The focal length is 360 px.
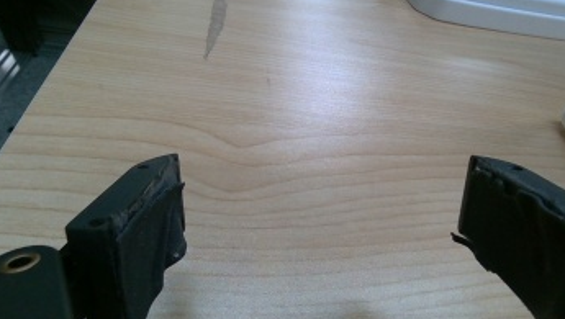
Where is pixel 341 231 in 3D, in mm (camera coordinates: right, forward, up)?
(25, 151, -31)

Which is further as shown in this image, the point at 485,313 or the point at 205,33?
the point at 205,33

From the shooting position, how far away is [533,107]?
0.797ft

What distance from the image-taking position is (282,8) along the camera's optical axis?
276 millimetres

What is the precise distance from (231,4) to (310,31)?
0.062 metres

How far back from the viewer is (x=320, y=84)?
221 mm

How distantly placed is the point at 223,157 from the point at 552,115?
0.746 feet

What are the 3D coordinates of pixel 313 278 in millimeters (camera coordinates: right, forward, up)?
(12, 134, -45)

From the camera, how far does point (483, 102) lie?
23.8cm

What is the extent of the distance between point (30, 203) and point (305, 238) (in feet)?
0.348

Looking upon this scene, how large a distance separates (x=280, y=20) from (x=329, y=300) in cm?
20.6

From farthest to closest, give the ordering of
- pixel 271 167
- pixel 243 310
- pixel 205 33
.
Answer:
pixel 205 33
pixel 271 167
pixel 243 310

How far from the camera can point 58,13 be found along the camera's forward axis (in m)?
0.920

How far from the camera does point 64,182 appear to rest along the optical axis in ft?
0.468

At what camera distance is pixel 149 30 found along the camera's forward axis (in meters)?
0.227

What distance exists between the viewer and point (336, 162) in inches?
7.01

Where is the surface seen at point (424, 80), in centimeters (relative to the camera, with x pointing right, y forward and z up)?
(9.8, 24.3, 5.4)

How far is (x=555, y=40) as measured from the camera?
319 millimetres

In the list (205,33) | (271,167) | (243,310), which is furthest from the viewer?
(205,33)

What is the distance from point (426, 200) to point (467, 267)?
0.117ft

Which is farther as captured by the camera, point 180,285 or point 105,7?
point 105,7

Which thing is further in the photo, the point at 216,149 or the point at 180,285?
the point at 216,149
